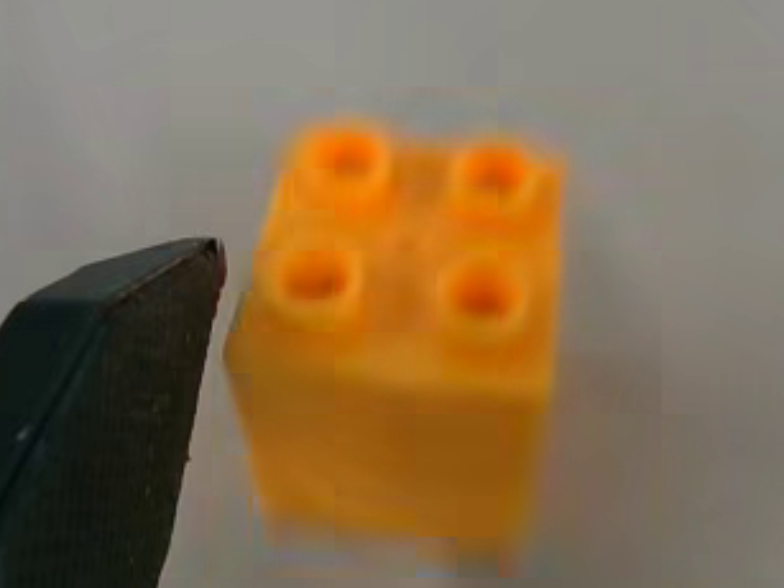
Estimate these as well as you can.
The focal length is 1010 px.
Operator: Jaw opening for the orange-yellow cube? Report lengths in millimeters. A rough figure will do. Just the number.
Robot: 32
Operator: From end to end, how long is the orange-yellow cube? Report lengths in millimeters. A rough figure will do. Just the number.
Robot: 45
